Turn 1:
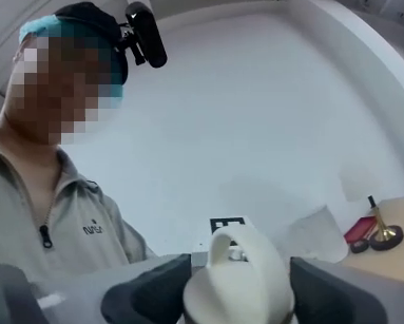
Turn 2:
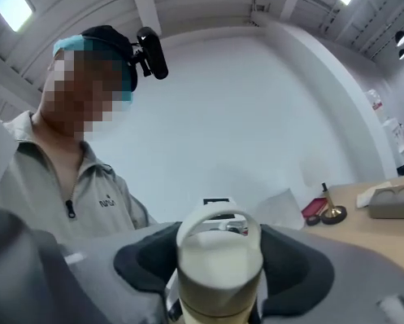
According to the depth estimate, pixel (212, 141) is 73 cm from the camera.
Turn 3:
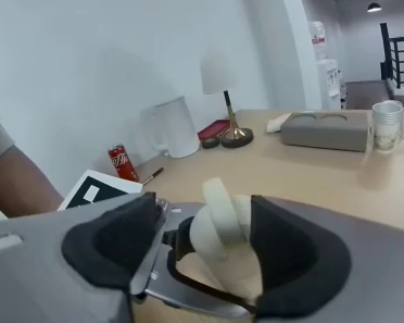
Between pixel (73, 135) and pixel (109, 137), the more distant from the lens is pixel (109, 137).
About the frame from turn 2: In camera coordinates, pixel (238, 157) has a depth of 70 cm.
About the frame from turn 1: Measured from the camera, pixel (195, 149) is 77 cm away.
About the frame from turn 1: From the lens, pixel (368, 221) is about 44 cm away.
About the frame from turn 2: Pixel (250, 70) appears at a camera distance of 86 cm.
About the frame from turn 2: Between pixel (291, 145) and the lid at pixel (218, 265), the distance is 88 cm.
